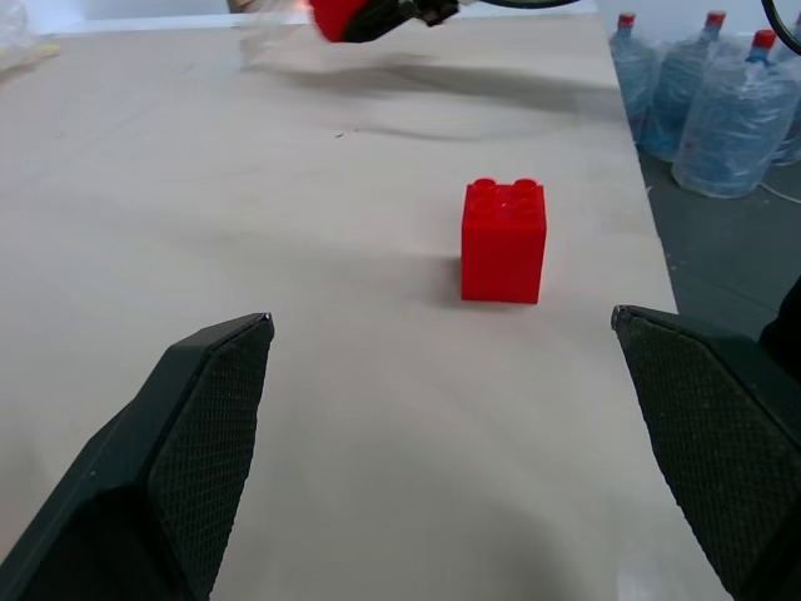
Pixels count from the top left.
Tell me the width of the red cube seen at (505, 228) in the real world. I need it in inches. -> 1.2
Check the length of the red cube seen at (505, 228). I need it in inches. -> 1.9
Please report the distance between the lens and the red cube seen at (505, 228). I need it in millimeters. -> 190
